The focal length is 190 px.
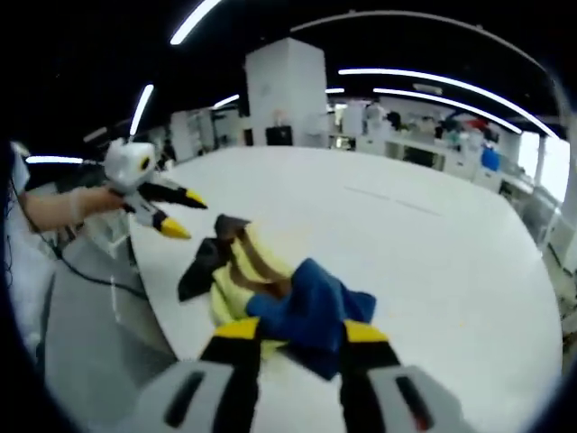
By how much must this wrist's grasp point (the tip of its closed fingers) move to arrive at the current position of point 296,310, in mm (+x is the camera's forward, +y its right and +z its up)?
(56, -13, -24)

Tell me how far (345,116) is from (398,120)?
12.830ft

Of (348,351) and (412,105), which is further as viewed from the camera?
(412,105)

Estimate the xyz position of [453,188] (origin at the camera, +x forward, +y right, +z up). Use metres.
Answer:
(0.573, 0.648, 0.188)

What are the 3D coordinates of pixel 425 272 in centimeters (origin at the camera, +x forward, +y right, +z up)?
(25.4, 20.8, -6.3)

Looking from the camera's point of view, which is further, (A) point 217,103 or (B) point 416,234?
(A) point 217,103

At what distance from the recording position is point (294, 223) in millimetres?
403

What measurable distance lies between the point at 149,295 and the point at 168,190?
18.6 centimetres

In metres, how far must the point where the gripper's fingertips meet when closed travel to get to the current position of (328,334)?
0.045

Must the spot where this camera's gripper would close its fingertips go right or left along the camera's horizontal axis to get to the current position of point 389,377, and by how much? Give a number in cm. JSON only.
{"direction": "right", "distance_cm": 2.4}

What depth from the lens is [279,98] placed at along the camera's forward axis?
237.0 cm

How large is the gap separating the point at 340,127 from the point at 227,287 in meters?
2.701

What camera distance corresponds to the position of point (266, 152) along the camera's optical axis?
47.92 inches

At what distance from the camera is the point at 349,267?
28.3 cm

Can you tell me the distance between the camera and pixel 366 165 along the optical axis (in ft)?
2.613

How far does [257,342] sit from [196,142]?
6.573m

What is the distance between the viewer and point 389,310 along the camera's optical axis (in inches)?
8.25

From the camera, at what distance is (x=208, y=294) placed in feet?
0.825

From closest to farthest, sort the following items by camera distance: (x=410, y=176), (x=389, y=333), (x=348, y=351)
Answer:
1. (x=348, y=351)
2. (x=389, y=333)
3. (x=410, y=176)

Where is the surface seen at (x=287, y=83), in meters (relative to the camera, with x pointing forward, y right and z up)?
(2.160, -0.155, 2.254)

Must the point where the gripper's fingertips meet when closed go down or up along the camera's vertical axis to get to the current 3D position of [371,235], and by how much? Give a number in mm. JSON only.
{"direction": "up", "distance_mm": 52}

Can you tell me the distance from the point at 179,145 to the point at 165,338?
6326mm

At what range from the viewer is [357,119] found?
6.751 feet

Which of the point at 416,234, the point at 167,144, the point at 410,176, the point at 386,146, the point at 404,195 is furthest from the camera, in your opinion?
the point at 167,144

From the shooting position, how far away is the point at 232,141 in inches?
203.71

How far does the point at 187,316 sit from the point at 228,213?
0.996ft

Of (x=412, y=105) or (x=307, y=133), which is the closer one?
(x=307, y=133)
